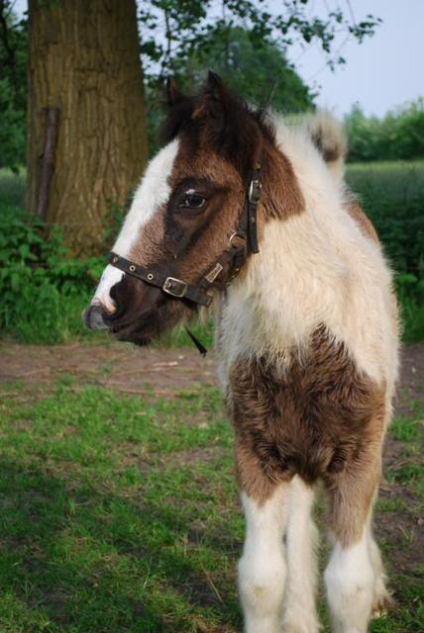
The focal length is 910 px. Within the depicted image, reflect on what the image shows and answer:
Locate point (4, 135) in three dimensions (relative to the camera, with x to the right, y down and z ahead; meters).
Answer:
(-2.87, -2.51, 12.65)

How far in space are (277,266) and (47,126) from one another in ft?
23.0

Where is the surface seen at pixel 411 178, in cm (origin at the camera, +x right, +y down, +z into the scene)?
(233, -161, 1066)

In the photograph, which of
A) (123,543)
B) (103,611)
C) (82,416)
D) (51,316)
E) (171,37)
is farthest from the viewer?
(171,37)

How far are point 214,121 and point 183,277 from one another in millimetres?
513

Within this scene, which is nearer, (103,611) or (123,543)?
(103,611)

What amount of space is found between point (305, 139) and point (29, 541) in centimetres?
245

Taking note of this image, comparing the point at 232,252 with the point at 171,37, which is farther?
the point at 171,37

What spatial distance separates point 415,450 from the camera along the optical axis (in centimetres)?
573

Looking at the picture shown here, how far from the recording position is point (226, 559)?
4340 mm

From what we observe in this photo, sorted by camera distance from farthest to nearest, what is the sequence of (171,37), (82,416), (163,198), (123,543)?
1. (171,37)
2. (82,416)
3. (123,543)
4. (163,198)

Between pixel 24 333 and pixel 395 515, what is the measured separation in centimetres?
481

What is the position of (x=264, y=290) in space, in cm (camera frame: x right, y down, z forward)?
(17, -9, 307)

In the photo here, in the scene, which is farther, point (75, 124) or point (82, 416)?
point (75, 124)

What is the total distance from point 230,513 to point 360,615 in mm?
1650

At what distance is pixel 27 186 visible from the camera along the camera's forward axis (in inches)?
393

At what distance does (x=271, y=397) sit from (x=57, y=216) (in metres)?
6.79

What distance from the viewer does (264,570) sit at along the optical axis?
3.21 metres

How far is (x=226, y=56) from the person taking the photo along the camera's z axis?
11984mm

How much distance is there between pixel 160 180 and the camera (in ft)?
9.61

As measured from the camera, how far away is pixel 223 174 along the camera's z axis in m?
2.96

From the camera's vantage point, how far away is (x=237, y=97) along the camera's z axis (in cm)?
308

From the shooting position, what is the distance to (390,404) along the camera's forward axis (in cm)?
369
